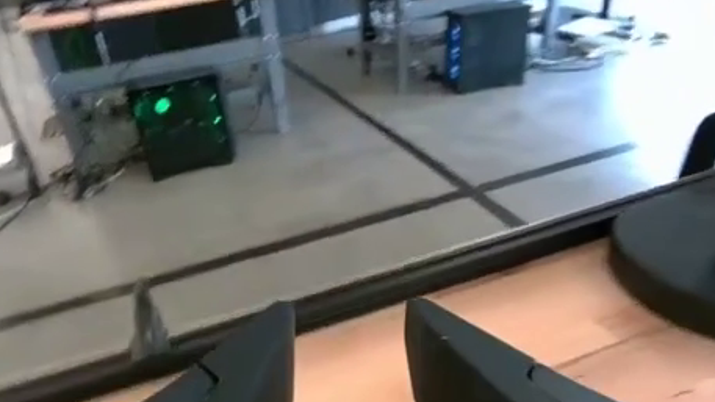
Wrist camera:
point (136, 16) vs point (8, 346) depth delta: 1.16 m.
d(point (7, 202), point (496, 111)): 2.75 m.
point (496, 111) depth from viewpoint: 3.06 m.
lens-to-point (7, 202) distance: 2.50 m.
measured depth of point (249, 25): 2.85 m.
shallower of point (160, 132) and point (72, 396): Point (72, 396).
